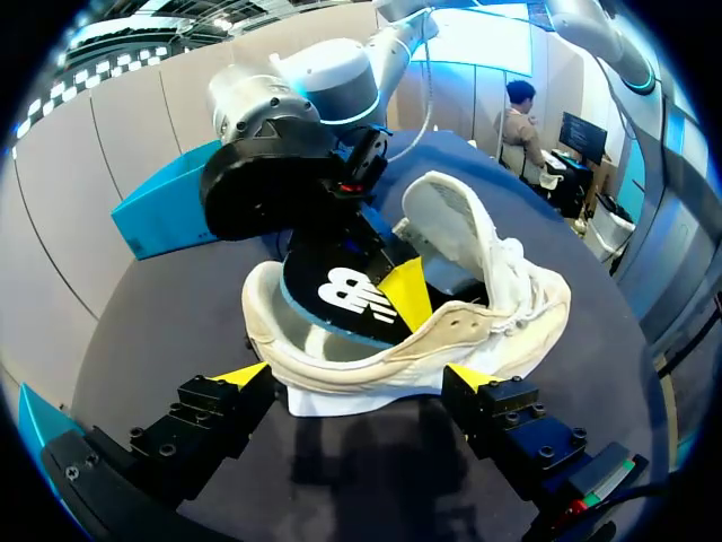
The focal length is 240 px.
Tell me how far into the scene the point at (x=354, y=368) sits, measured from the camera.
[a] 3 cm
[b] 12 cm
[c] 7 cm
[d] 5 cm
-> [b] 12 cm
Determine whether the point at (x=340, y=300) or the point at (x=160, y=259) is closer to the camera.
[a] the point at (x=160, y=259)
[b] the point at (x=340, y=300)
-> [b] the point at (x=340, y=300)
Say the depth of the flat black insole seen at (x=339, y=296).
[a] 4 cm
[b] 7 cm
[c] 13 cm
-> [c] 13 cm
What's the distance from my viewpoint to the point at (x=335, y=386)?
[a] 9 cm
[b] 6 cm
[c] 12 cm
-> [c] 12 cm
